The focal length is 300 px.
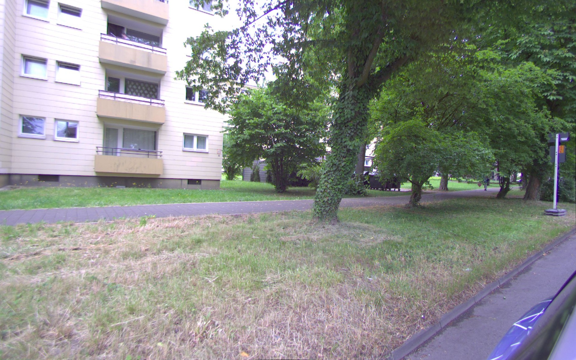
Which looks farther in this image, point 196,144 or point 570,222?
point 196,144

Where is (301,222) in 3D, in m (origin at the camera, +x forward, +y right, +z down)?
(6.92, 0.42, 1.02)

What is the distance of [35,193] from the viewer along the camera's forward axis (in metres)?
11.3

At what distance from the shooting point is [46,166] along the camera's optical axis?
13.9 meters

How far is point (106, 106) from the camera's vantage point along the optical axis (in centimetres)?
1440

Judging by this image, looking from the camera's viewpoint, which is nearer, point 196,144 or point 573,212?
point 573,212

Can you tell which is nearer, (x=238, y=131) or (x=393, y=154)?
(x=393, y=154)

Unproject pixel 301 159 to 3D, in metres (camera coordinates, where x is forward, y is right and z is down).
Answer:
(15.50, 0.90, -0.86)

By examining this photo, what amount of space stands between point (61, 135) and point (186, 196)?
30.2ft

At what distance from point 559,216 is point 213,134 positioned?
16.1 metres

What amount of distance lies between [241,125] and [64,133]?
9.56 meters

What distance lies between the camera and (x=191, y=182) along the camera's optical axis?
17.4 m

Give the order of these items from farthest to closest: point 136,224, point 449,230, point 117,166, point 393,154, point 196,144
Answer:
point 196,144, point 117,166, point 393,154, point 449,230, point 136,224

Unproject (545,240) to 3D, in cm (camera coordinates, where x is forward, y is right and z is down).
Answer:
(666, 584, 137)

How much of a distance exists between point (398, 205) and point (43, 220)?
37.2 ft

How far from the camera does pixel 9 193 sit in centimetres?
1079

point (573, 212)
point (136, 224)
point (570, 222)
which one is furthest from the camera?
point (573, 212)

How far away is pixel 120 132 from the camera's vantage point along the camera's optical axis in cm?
1621

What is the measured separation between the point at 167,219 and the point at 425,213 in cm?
735

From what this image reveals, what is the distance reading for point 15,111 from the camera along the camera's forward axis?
1331 cm

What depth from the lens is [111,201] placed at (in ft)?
31.4

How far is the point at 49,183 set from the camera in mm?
14005

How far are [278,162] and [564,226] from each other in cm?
1503
